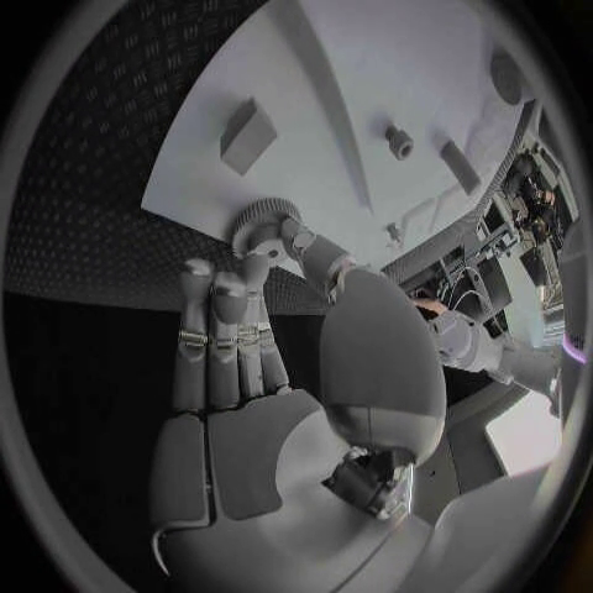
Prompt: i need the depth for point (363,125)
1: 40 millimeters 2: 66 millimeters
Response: 2

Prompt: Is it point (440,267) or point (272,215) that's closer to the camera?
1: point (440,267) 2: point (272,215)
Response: 2

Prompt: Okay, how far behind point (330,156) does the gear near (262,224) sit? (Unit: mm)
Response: 23 millimeters.

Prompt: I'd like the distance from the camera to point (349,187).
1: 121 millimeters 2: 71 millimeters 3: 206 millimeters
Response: 1

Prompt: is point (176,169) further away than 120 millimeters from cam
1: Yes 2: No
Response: 2

